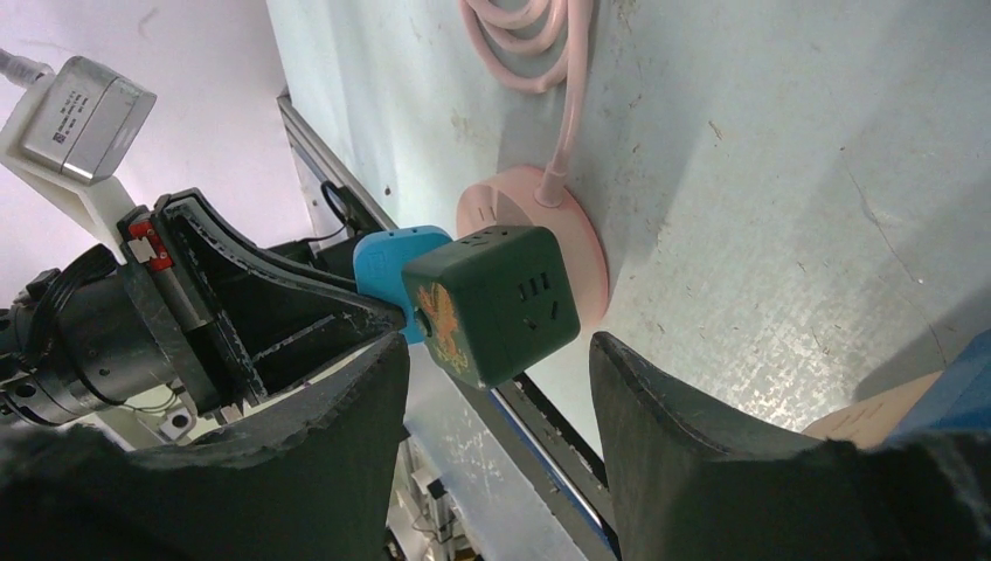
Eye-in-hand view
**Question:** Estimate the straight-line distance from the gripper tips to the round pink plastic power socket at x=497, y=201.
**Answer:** 121 millimeters

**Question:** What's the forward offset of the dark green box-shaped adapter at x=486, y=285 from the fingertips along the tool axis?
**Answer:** 47 millimeters

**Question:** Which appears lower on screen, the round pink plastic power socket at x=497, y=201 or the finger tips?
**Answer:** the finger tips

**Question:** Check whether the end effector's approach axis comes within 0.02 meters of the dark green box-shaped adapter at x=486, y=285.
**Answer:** no

